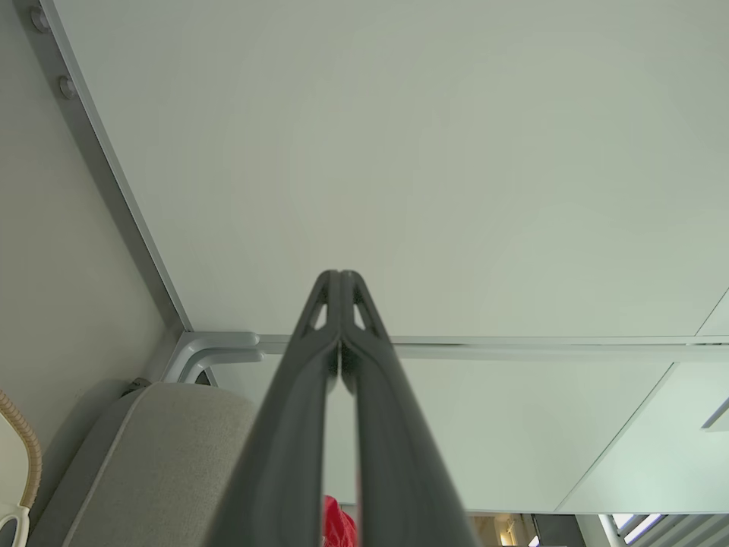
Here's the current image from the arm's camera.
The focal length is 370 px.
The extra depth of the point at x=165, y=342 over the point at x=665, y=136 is 12 inches.
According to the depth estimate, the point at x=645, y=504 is 50 inches from the camera.
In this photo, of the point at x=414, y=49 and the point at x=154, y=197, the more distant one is the point at x=154, y=197.
